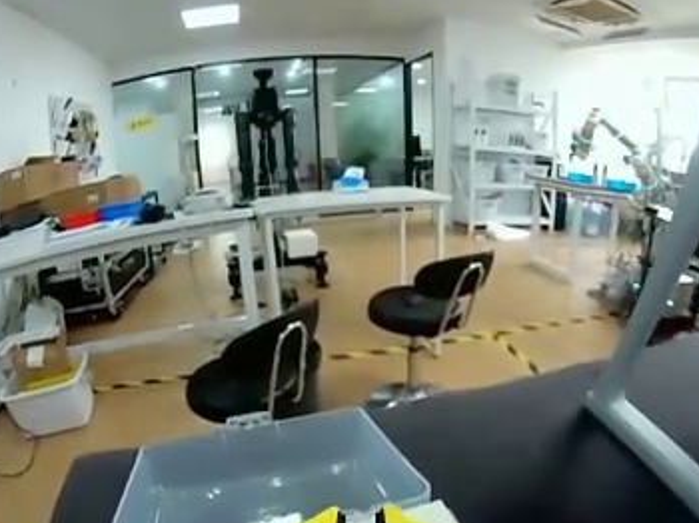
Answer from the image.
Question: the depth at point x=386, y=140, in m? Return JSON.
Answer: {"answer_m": 5.892}

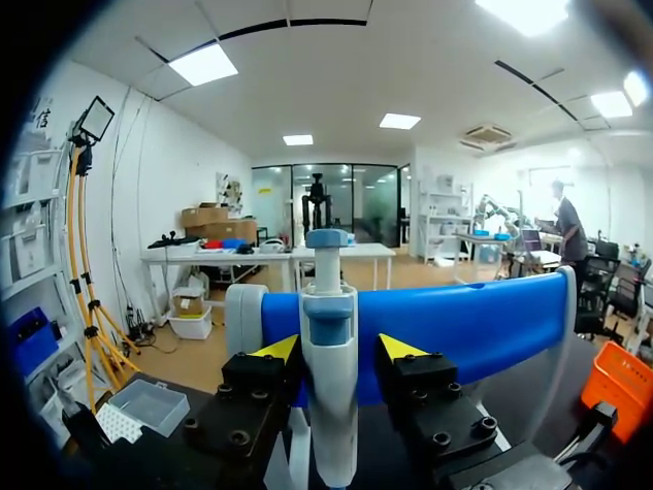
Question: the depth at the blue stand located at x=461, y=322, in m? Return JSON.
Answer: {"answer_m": 0.108}

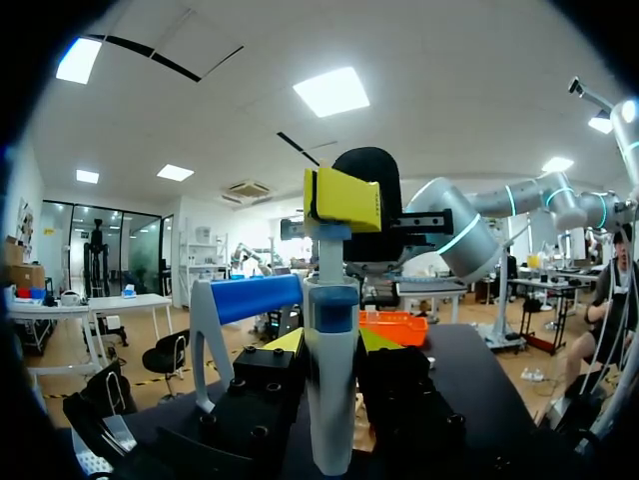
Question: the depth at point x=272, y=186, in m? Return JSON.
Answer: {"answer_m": 4.197}

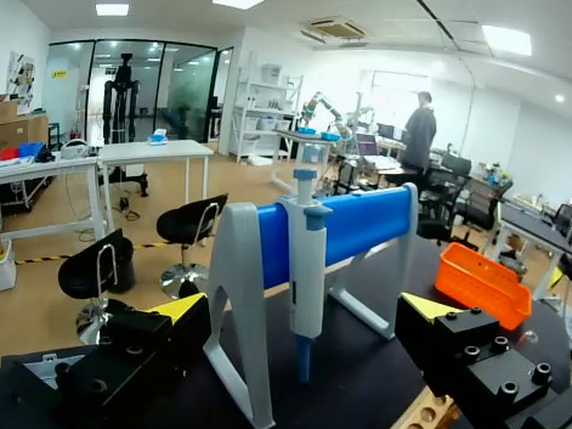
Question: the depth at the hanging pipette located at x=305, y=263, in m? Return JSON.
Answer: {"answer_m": 0.197}

